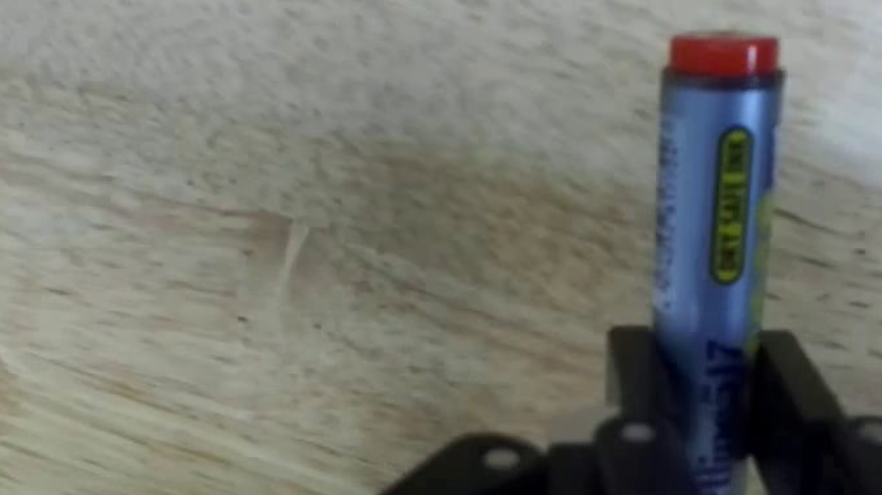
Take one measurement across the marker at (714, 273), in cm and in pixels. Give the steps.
Real span: about 1.7 cm
Edge pixels: (655, 268), (763, 278)
Span in the image = sqrt((763 - 655)^2 + (278 - 268)^2) = 108 px
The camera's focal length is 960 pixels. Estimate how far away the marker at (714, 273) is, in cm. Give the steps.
Depth = focal length * real span / span in the image = 960 * 1.7 / 108 = 15.1 cm
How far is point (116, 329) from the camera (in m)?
0.226
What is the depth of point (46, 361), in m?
0.228
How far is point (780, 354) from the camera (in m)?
0.155
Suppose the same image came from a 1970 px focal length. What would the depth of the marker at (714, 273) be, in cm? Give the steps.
Depth = focal length * real span / span in the image = 1970 * 1.7 / 108 = 31.0 cm
